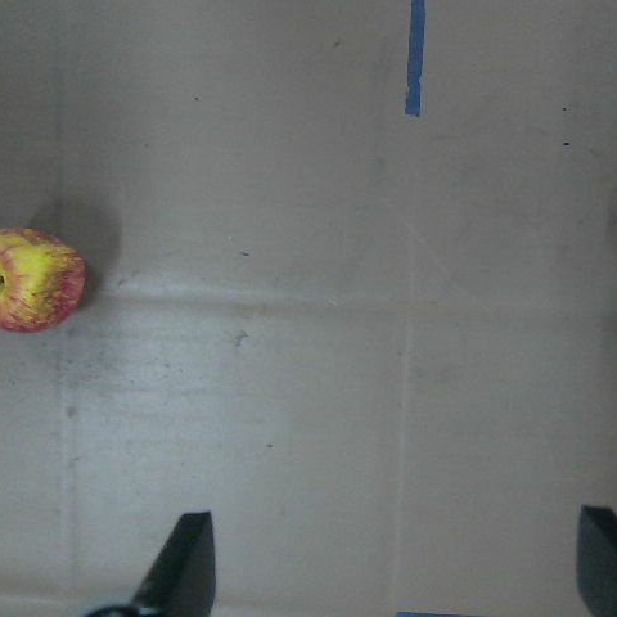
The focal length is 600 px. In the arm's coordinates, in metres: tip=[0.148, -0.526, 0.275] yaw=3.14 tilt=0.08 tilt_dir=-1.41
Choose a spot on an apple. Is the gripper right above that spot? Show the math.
Apple: at (18, 279)
Where the gripper would land: (374, 381)
Error right in the picture ≈ -0.218 m
Error up in the picture ≈ 0.077 m
Picture right, in the arm's axes = (cos(yaw), sin(yaw)) = (cos(3.14), sin(3.14)) = (-1.000, 0.002)
Picture up, in the arm's axes = (-sin(yaw), cos(yaw)) = (-0.002, -1.000)
Move = error right × picture right + error up × picture up = -0.218 × (-1.000, 0.002) + 0.077 × (-0.002, -1.000) = (0.218, -0.077) m
Goal = tip + move = (0.148, -0.526) + (0.218, -0.077) = (0.366, -0.603) m
Length of the move = √(0.218² + (-0.077)²) = 0.231 m
Lined up (within 0.02 m)? 0.231 ≥ 0.02, so no
